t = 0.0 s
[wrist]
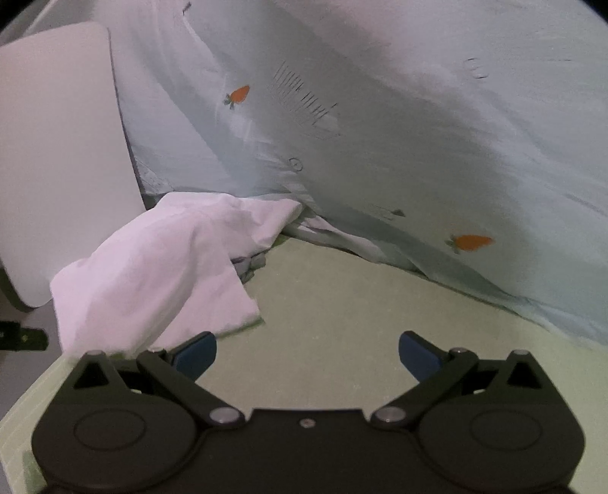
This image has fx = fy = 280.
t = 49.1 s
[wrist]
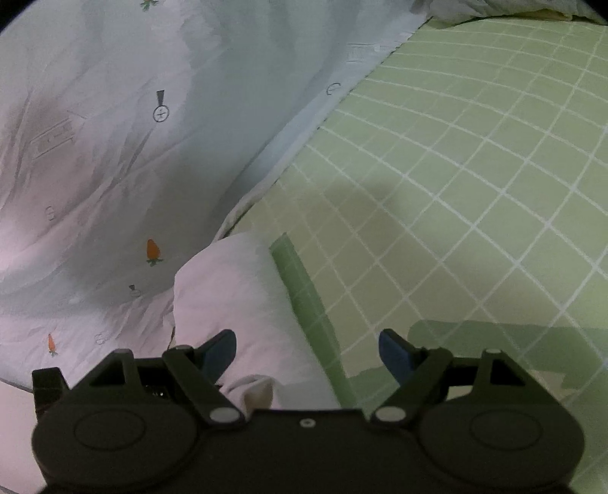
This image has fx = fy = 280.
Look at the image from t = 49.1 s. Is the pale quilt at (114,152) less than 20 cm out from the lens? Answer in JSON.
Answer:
{"value": false}
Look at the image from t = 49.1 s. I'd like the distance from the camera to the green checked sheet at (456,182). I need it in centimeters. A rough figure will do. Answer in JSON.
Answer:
{"value_cm": 18}
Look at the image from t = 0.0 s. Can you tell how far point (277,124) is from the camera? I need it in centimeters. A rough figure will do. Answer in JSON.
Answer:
{"value_cm": 41}
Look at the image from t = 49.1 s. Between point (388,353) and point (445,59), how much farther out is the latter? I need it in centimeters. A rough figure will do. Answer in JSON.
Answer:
{"value_cm": 11}
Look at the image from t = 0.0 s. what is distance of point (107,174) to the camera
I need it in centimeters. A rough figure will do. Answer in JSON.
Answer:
{"value_cm": 48}
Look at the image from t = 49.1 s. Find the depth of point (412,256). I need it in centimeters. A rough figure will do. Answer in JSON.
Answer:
{"value_cm": 19}
